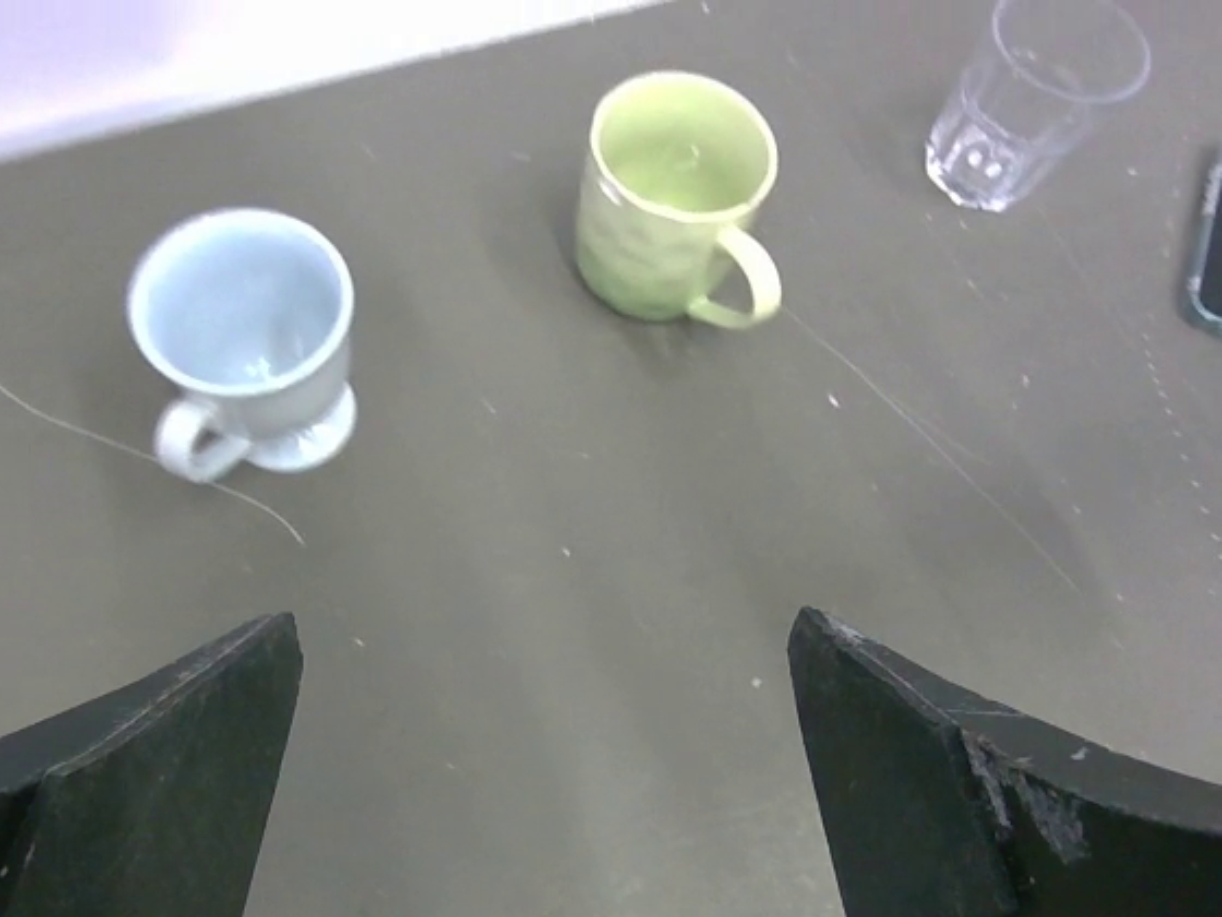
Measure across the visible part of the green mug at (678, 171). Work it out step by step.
True size ≈ 11.5 cm
Edge pixels: (678, 73), (678, 317)
Size in the image = 317 - 73 = 244 px
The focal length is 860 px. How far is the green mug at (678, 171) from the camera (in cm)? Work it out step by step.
Distance from the camera = focal length × true size / size in the image = 860 × 11.5 / 244 = 40.5 cm
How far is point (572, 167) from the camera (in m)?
0.496
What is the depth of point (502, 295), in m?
0.459
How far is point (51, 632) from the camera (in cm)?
37.7
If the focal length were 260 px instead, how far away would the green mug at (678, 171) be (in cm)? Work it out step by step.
Distance from the camera = focal length × true size / size in the image = 260 × 11.5 / 244 = 12.3 cm
